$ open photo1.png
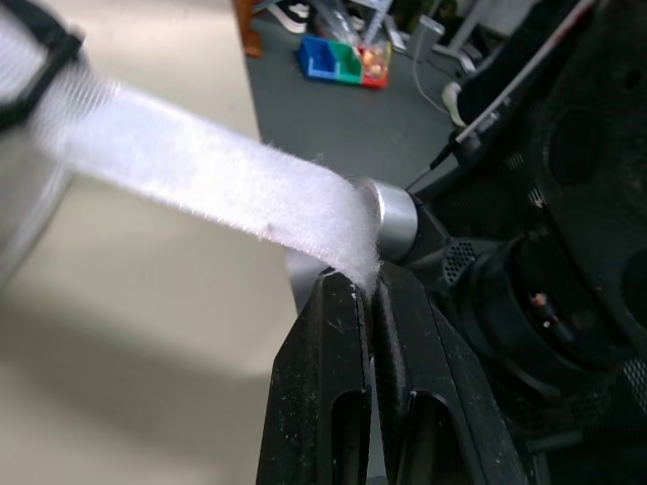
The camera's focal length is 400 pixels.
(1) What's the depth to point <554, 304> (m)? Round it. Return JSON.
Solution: {"result_m": 0.18}
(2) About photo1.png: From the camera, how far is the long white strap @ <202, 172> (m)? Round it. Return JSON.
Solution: {"result_m": 0.08}
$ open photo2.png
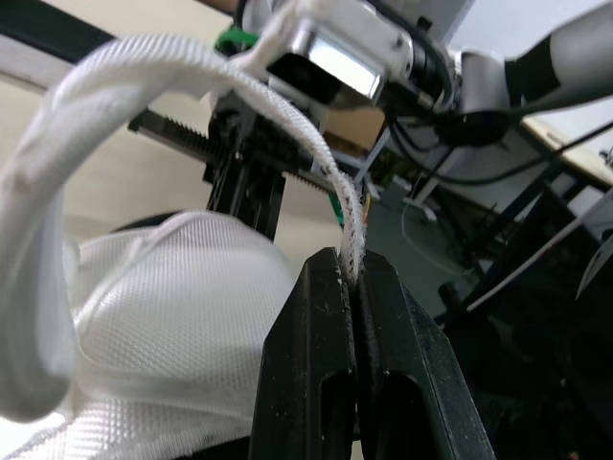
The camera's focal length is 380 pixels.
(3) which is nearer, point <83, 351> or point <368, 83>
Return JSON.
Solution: {"result": "point <83, 351>"}
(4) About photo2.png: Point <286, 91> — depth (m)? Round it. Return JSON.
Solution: {"result_m": 0.17}
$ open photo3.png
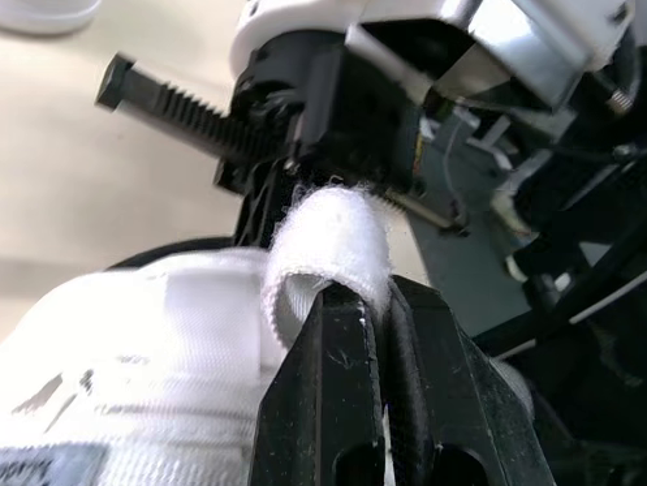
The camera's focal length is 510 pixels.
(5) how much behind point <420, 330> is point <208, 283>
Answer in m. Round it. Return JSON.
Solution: {"result_m": 0.04}
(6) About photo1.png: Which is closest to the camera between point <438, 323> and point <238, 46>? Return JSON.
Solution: {"result": "point <438, 323>"}
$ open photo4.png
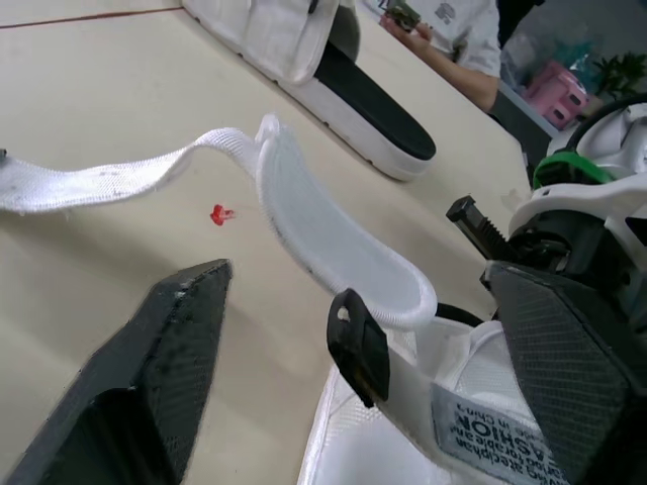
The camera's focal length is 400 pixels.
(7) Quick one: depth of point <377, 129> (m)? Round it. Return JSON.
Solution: {"result_m": 0.30}
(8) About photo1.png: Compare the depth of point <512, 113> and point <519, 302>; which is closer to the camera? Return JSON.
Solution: {"result": "point <519, 302>"}
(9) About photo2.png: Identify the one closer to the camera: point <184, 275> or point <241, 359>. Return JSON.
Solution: {"result": "point <241, 359>"}
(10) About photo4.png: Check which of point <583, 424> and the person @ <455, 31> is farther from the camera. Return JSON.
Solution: {"result": "person @ <455, 31>"}
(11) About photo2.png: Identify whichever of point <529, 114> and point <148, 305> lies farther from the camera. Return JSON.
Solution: {"result": "point <529, 114>"}
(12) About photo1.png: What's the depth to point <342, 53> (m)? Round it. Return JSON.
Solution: {"result_m": 1.42}
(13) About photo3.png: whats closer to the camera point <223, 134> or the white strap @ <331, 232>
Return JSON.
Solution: {"result": "white strap @ <331, 232>"}
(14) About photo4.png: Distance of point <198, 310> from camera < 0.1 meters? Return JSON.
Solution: {"result": true}
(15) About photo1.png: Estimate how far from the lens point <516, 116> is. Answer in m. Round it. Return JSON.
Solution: {"result_m": 0.43}
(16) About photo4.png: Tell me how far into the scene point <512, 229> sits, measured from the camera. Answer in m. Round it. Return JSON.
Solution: {"result_m": 0.22}
